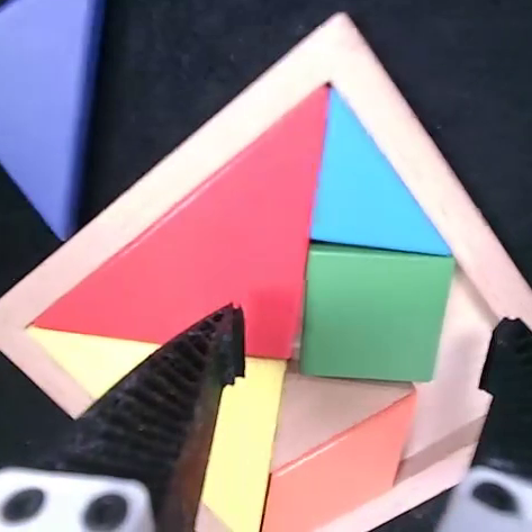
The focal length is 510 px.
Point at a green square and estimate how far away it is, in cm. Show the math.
Location: (376, 304)
Edges: (304, 308), (442, 321)
Span in pixels = √((442 - 304)² + (321 - 308)²) = 139 px
Actual span ≈ 3.6 cm
Depth = focal length × actual span / span in pixels = 510 × 3.6 / 139 = 13.2 cm
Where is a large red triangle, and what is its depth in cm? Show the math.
Location: (231, 244)
Edges: (178, 203), (292, 343)
Span in pixels = √((292 - 178)² + (343 - 203)²) = 181 px
Actual span ≈ 4.8 cm
Depth = focal length × actual span / span in pixels = 510 × 4.8 / 181 = 13.5 cm
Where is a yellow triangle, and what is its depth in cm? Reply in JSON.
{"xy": [96, 360], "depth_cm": 14.2}
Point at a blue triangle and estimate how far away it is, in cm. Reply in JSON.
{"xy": [16, 75], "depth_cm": 11.4}
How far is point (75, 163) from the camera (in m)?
0.123
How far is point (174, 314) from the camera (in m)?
0.137
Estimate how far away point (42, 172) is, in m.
0.122
